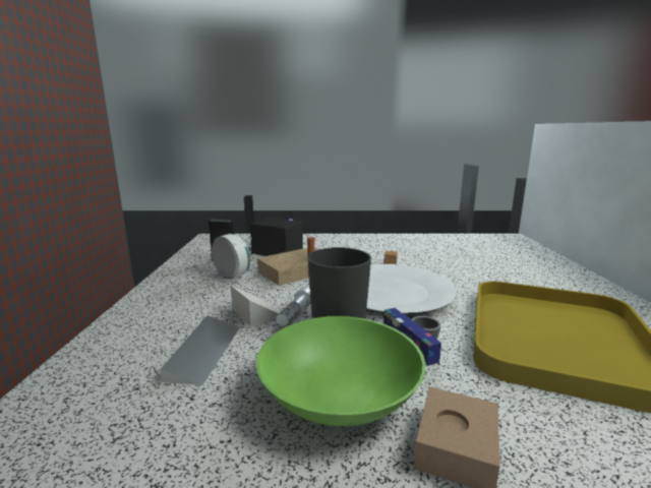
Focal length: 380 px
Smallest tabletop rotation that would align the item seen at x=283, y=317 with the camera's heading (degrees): 20 deg
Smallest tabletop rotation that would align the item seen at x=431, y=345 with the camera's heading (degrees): 23 deg
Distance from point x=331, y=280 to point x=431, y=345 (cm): 15 centimetres
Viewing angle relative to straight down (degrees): 73 deg
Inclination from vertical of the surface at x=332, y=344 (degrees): 45 deg
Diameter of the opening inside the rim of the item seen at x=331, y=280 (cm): 8 centimetres
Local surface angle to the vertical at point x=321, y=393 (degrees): 90 deg
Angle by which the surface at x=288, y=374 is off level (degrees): 38 deg
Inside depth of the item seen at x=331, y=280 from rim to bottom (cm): 11 centimetres
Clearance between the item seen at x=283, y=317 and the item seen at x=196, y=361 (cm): 6 centimetres
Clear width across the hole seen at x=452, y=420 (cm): 3 centimetres
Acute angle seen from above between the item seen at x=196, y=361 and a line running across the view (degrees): 84 deg
